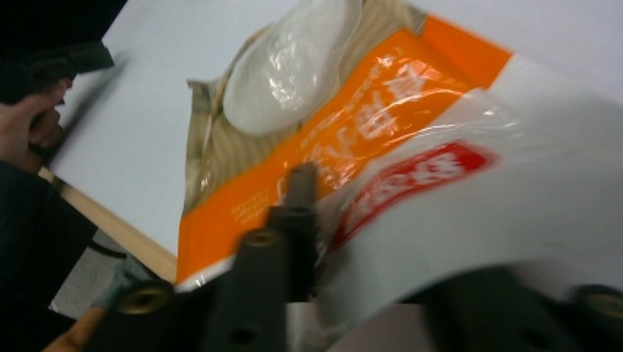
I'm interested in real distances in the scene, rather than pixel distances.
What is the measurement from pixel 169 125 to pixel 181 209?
0.09 metres

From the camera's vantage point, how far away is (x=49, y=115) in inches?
14.30

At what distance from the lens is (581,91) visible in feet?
0.32

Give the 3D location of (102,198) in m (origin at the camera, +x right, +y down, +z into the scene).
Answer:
(-0.172, 0.018, 0.262)

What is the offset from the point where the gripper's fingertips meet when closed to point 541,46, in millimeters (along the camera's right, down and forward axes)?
(78, -58, 7)

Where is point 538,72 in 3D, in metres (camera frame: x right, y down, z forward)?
(0.077, -0.035, 0.106)

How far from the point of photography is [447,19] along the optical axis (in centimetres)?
14.2

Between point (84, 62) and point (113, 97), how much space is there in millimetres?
50

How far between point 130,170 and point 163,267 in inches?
4.21

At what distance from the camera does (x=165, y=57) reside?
319mm

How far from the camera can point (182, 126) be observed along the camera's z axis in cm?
23.8

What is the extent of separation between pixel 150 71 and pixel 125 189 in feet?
0.48

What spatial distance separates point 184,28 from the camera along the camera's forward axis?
327 millimetres

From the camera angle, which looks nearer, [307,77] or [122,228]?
[307,77]

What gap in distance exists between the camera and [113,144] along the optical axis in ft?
0.98

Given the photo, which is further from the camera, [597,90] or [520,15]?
[520,15]

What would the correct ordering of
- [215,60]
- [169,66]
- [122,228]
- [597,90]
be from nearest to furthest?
[597,90] → [122,228] → [215,60] → [169,66]

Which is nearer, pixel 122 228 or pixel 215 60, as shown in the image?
pixel 122 228

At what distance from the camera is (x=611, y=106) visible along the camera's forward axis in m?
0.10

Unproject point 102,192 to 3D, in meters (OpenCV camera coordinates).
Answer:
(-0.175, 0.014, 0.267)

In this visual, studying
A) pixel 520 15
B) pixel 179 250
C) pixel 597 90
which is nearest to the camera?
pixel 597 90

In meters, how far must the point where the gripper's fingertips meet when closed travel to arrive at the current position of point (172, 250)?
0.12

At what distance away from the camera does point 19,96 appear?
1.069 ft

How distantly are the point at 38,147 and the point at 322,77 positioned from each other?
394 mm

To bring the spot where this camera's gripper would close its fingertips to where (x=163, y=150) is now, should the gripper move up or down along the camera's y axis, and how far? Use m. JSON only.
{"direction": "up", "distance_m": 0.028}

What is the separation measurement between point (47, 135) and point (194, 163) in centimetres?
29.4

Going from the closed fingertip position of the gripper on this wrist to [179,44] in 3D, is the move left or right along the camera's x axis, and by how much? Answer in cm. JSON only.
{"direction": "left", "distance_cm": 13.7}
